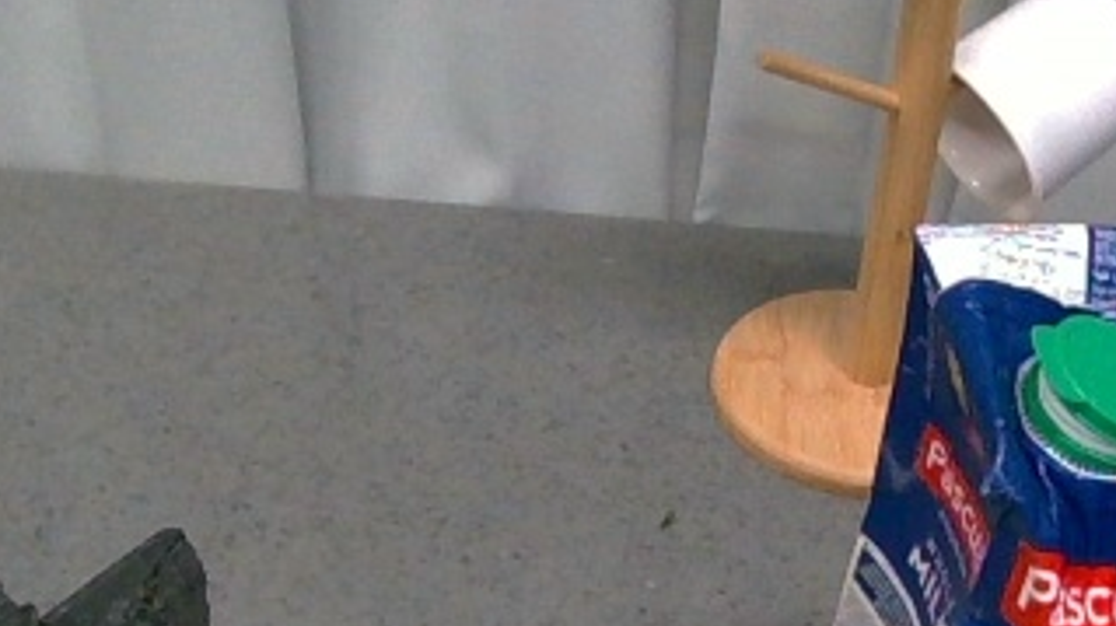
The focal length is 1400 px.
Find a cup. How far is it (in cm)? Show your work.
Position in the image: (1058, 78)
Edge pixels: (985, 30), (1097, 154)
Size in pixels = sqrt((1097 - 985)^2 + (154 - 30)^2) = 167 px
Real size ≈ 6.2 cm
Distance from the camera = focal length * real size / size in pixels = 1400 * 6.2 / 167 = 52.0 cm
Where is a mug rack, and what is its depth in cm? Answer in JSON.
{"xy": [802, 368], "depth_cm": 59.2}
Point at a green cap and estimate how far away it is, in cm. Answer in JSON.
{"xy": [1107, 396], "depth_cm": 27.1}
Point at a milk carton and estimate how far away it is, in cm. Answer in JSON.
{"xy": [1058, 484], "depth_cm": 27.1}
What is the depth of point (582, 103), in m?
0.682
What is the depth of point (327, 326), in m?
0.620
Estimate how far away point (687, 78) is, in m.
0.680
